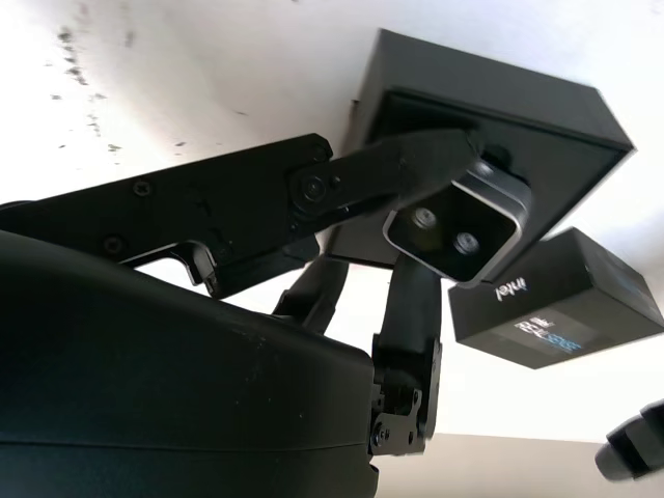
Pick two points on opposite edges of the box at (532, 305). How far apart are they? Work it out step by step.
Actual span ≈ 11.1 cm
Edges: (455, 328), (639, 274)
Span in the image = √((639 − 455)² + (328 − 274)²) = 192 px
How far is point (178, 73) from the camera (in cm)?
14.9
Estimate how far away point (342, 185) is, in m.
0.090
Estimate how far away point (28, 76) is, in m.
0.151
